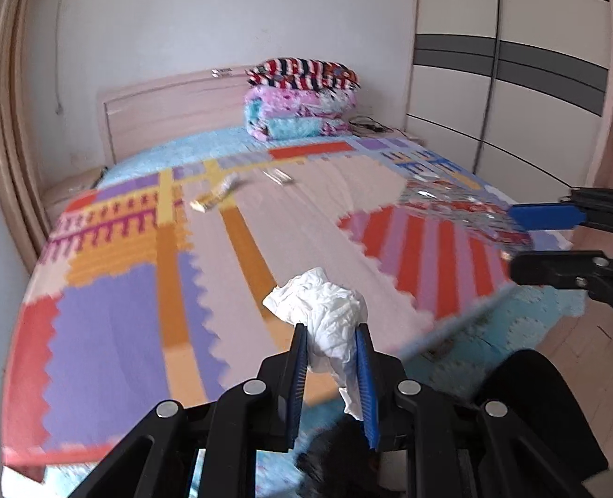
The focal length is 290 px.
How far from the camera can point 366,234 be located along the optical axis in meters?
0.331

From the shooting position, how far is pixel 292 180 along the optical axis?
44.3 cm

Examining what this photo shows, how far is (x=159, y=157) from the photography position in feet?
4.891

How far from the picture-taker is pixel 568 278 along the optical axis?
88 mm

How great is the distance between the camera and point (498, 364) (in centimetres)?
45.2

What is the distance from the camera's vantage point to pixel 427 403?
0.215 feet

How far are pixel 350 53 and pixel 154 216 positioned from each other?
214.2 cm

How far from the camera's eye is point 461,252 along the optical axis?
30.5 cm

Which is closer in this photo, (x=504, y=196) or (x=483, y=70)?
(x=504, y=196)

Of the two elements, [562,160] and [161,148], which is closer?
[562,160]

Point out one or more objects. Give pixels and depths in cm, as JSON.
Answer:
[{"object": "crumpled white tissue", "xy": [323, 312], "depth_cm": 11.6}]

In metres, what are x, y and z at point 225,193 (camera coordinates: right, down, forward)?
(-0.121, -0.082, 0.408)

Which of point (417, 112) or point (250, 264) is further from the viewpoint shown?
point (417, 112)

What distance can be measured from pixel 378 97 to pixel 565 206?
2374 mm

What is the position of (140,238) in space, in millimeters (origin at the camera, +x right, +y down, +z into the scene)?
(-211, -16, 320)

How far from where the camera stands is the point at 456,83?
1670 millimetres

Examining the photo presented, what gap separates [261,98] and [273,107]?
0.111 meters

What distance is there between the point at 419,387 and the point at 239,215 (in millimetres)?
322
